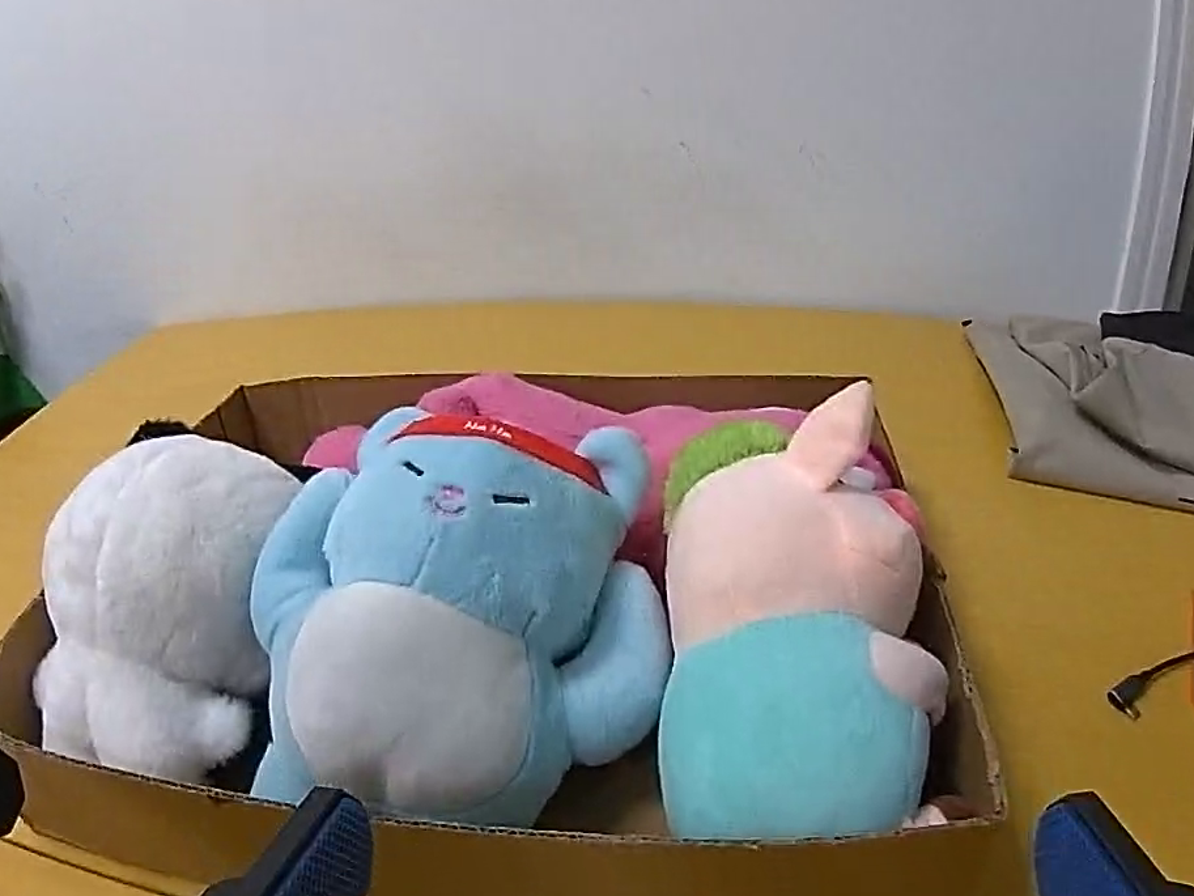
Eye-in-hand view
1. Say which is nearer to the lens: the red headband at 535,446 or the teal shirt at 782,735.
teal shirt
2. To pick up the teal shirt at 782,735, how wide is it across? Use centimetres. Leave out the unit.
9.6
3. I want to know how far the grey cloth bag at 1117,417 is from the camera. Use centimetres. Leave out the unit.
59.9
